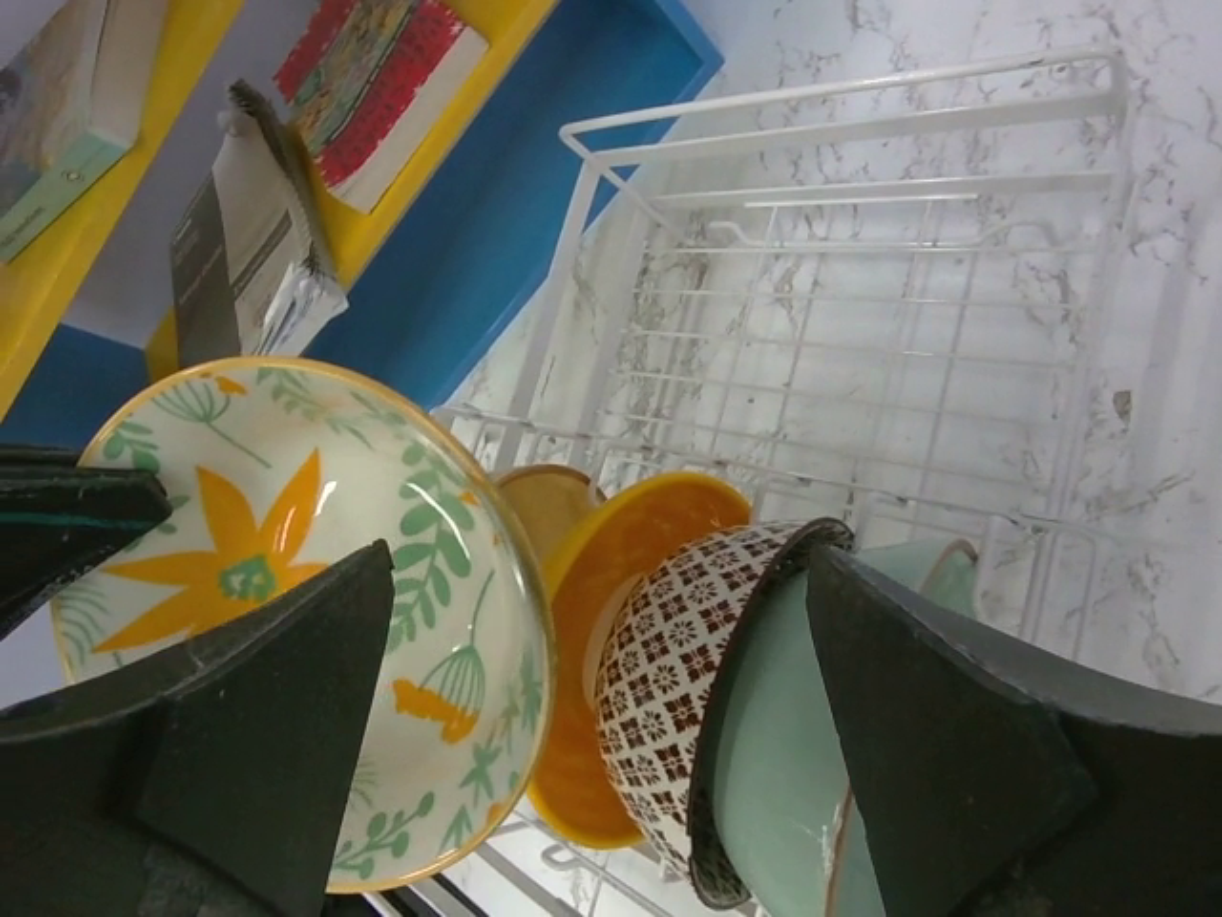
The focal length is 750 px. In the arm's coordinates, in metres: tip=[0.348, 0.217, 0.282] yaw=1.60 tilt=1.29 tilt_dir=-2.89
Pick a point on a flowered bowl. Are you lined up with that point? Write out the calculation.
Flowered bowl: at (291, 463)
Where the gripper would land if lowered straight down: (723, 598)
Offset right in the picture ~ -0.078 m
Offset up in the picture ~ 0.032 m
Picture right, in the arm's axes = (cos(yaw), sin(yaw)) = (cos(1.60), sin(1.60)) = (-0.029, 1.000)
Picture up, in the arm's axes = (-sin(yaw), cos(yaw)) = (-1.000, -0.029)
Move = offset right * picture right + offset up * picture up = -0.078 * (-0.029, 1.000) + 0.032 * (-1.000, -0.029) = (-0.030, -0.079) m
New position = tip + move = (0.348, 0.217) + (-0.030, -0.079) = (0.318, 0.138) m
Length of the move = sqrt((-0.030)**2 + (-0.079)**2) = 0.085 m
Lined up (within 0.02 m)? 0.085 >= 0.02, so no
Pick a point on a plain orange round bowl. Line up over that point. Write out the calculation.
Plain orange round bowl: at (621, 543)
Where the gripper would land if lowered straight down: (723, 598)
Offset right in the picture ~ -0.045 m
Offset up in the picture ~ 0.025 m
Picture right, in the arm's axes = (cos(yaw), sin(yaw)) = (cos(1.60), sin(1.60)) = (-0.029, 1.000)
Picture up, in the arm's axes = (-sin(yaw), cos(yaw)) = (-1.000, -0.029)
Move = offset right * picture right + offset up * picture up = -0.045 * (-0.029, 1.000) + 0.025 * (-1.000, -0.029) = (-0.024, -0.046) m
New position = tip + move = (0.348, 0.217) + (-0.024, -0.046) = (0.324, 0.171) m
Length of the move = sqrt((-0.024)**2 + (-0.046)**2) = 0.052 m
Lined up before the move (within 0.02 m)? 0.052 >= 0.02, so no
